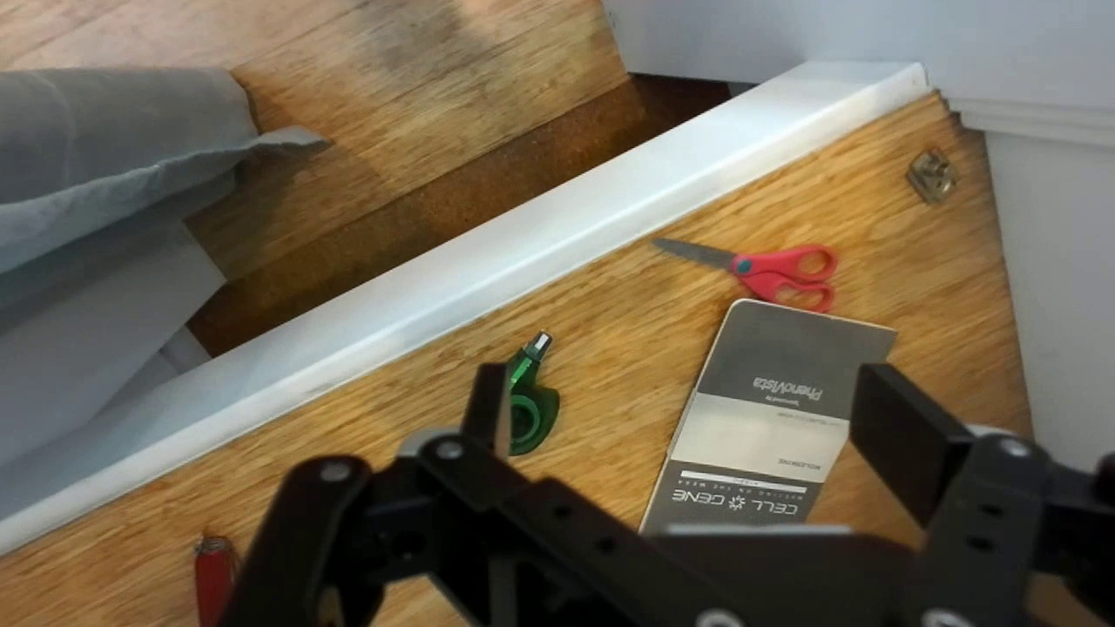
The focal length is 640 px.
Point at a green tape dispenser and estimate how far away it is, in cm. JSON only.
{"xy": [536, 399], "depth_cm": 40.4}
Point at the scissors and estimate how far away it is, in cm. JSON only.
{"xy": [772, 275], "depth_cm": 40.7}
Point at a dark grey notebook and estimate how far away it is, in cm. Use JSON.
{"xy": [760, 436], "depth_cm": 44.8}
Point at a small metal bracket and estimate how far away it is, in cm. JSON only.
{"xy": [930, 175], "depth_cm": 40.4}
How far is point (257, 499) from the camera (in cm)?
41.1
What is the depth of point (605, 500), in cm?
45.7
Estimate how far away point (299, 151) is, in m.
1.037
